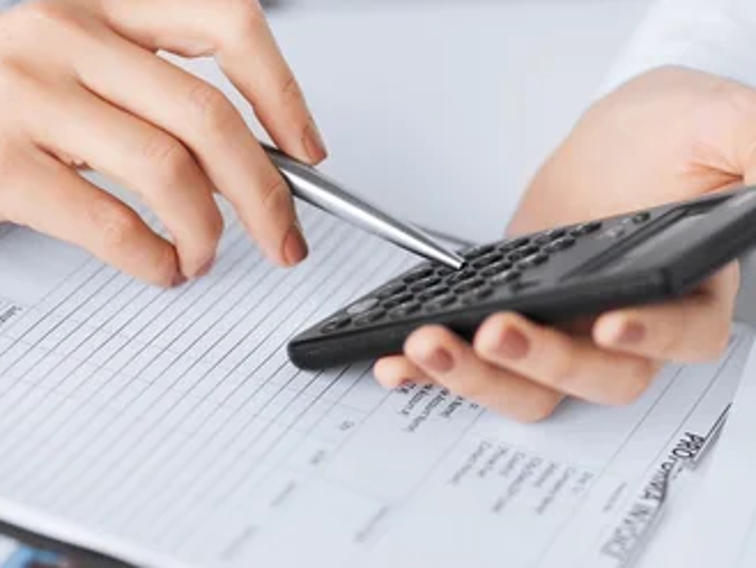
distance from camera to the silver pen?
Answer:
577 millimetres
